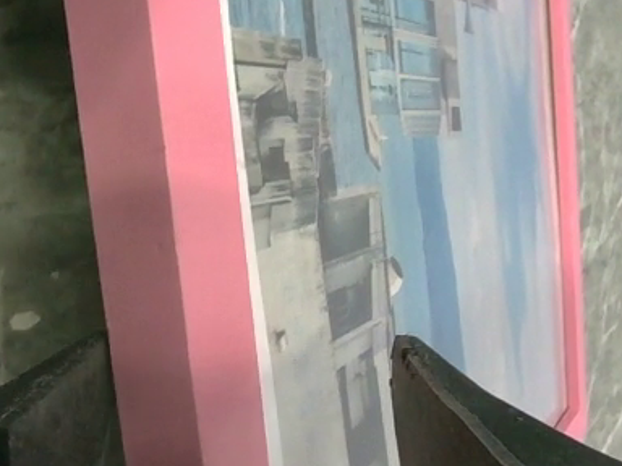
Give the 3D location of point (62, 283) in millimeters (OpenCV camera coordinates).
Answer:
(-72, 15, 200)

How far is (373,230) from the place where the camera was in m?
0.208

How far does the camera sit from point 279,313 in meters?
0.162

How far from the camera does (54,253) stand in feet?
0.650

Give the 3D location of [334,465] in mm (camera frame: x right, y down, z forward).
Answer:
(6, 60, 181)

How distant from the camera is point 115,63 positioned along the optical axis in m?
0.121

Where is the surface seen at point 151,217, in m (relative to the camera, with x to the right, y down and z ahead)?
(-0.028, -0.003, 0.123)

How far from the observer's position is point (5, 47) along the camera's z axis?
18.9 cm

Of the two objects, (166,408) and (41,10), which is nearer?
(166,408)

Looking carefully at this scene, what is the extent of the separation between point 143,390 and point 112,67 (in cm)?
5.9

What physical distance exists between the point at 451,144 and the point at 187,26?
15.7 centimetres

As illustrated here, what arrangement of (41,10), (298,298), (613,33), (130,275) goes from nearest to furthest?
(130,275) < (298,298) < (41,10) < (613,33)

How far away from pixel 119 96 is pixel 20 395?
0.053m

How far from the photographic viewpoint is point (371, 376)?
0.203 meters

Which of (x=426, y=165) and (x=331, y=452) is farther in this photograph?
(x=426, y=165)

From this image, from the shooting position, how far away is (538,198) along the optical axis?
36.1cm

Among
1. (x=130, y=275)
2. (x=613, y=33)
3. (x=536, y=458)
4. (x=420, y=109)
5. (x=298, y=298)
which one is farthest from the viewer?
(x=613, y=33)

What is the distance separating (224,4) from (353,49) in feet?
0.235

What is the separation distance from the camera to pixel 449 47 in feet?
0.877

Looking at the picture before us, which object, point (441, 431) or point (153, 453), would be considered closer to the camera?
point (441, 431)

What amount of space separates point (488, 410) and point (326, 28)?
123 millimetres

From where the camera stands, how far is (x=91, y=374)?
125 mm

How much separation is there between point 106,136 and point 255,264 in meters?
0.041
